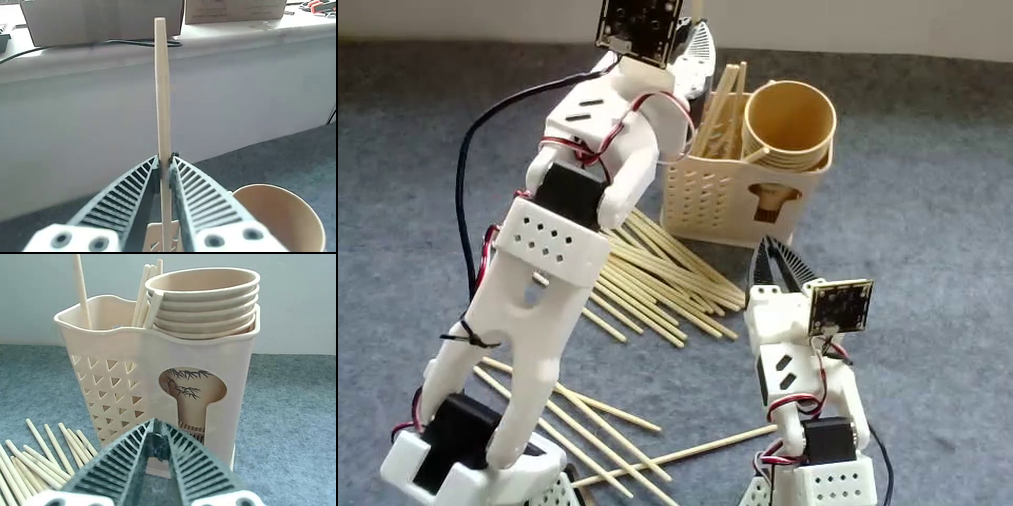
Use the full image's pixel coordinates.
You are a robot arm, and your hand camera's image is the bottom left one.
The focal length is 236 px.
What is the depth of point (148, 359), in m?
0.16
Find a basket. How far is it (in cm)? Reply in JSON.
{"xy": [121, 386], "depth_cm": 18.8}
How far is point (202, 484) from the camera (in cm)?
8.5
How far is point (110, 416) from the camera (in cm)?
21.4
